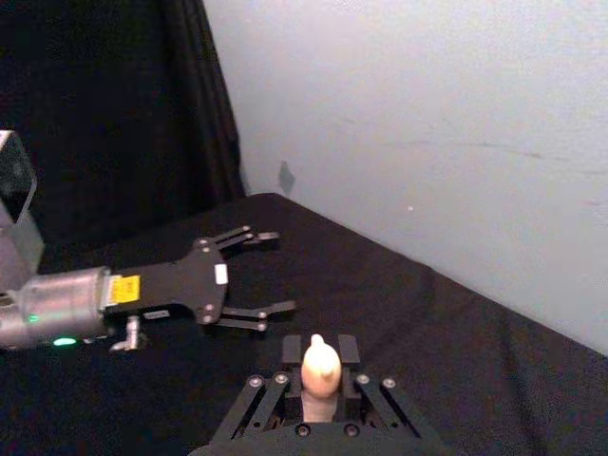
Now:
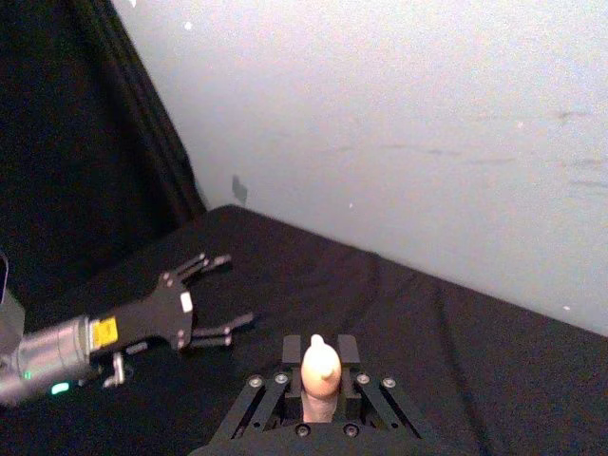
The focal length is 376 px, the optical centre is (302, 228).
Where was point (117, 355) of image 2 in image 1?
[133, 318]
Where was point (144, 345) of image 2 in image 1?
[166, 312]
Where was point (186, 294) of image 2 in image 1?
[222, 266]
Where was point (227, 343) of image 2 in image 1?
[261, 329]
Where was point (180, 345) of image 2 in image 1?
[206, 320]
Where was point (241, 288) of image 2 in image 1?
[274, 278]
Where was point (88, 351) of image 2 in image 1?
[103, 307]
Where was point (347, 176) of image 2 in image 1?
[413, 174]
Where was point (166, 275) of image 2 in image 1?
[203, 241]
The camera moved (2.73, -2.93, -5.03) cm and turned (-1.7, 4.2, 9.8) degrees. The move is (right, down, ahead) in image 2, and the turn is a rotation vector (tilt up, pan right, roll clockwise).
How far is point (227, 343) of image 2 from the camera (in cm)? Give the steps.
Same point in image 1: (261, 329)
Lens distortion: small
Without the rotation = (261, 329) rotated by (1.7, -4.2, -9.8) degrees = (250, 326)
Parallax in x = 250 - 227 = 23 px
Pixels from centre = 250 - 302 = -52 px
Depth = (focal length * move right - pixels from centre * move ahead) / parallax = (376 * 2.73 - (-52) * (-5.03)) / 23 = (1026.48 - 261.56) / 23 = 764.92 / 23 = 33.3 cm
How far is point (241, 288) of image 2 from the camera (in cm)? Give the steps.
Same point in image 1: (274, 278)
Lens distortion: small
Without the rotation = (274, 278) rotated by (1.7, -4.2, -9.8) degrees = (254, 273)
Parallax in y = 273 - 288 = -15 px
Pixels from centre = 273 - 228 = 45 px
Depth = (focal length * move down - pixels from centre * move ahead) / parallax = (376 * (-2.93) - 45 * (-5.03)) / (-15) = (-1101.68 - (-226.35)) / (-15) = -875.33 / (-15) = 58.4 cm
